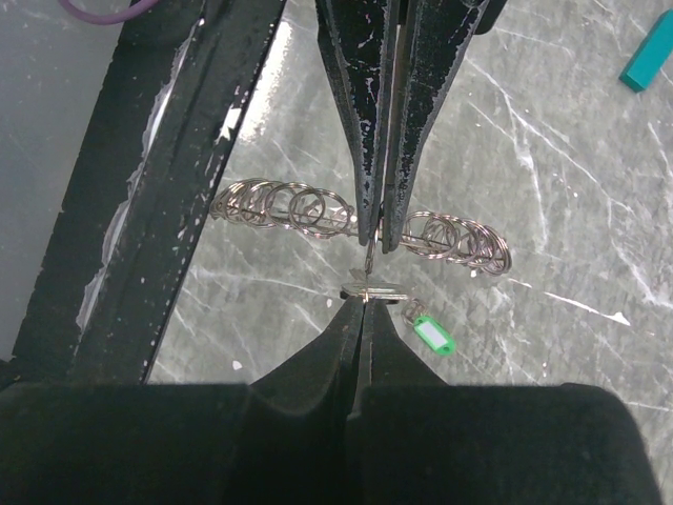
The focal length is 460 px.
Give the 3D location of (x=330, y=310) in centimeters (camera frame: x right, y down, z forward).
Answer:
(-0.5, 5.6, 44.3)

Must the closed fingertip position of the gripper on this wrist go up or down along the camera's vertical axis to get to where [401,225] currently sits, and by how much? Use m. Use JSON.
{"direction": "up", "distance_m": 0.027}

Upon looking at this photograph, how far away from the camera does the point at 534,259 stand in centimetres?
43.7

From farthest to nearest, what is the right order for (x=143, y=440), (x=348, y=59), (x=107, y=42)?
(x=107, y=42)
(x=348, y=59)
(x=143, y=440)

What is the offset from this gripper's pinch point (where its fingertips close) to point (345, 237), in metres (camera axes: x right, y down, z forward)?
(0.000, -0.032, 0.287)

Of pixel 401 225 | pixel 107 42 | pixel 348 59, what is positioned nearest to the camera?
pixel 348 59

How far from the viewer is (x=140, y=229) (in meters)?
0.433

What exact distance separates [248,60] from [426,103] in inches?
13.65

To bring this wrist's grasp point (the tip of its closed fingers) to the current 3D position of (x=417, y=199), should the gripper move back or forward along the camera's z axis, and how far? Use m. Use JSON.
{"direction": "forward", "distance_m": 0.283}

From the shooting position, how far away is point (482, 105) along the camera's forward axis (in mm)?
422

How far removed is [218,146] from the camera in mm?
427

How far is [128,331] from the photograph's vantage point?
44.4 cm

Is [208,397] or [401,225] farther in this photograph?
[401,225]

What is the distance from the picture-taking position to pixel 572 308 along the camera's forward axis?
0.441 metres

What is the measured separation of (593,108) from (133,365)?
506 mm

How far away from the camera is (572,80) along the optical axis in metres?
0.419

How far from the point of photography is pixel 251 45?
418mm

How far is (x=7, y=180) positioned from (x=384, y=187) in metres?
0.424

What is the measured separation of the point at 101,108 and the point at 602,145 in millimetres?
468

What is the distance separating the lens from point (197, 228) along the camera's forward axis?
0.435m

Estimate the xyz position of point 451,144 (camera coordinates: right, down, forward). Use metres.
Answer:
(0.110, -0.103, 0.426)

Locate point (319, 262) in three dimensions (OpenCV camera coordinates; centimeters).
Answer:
(-1.6, 0.9, 43.8)

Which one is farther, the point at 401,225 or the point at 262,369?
the point at 262,369

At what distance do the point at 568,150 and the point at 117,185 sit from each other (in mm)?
424

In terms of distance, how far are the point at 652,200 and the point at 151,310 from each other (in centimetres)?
50.2

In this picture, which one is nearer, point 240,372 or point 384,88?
point 384,88

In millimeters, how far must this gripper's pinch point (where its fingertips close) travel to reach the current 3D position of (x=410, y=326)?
307
